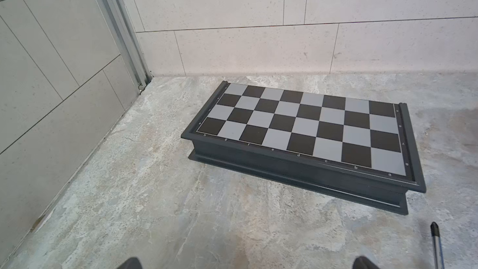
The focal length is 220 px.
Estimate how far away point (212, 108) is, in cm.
29.4
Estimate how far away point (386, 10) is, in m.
0.355
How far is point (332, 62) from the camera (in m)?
0.417
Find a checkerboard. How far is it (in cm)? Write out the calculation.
Pixel: (346, 132)
Edge pixels: (211, 108), (405, 142)
Size in pixels = sqrt((405 - 211)**2 + (142 - 108)**2) = 197 px
Physical size ~ 22.4 cm
Depth = focal length * physical size / size in pixels = 220 * 22.4 / 197 = 25.0 cm
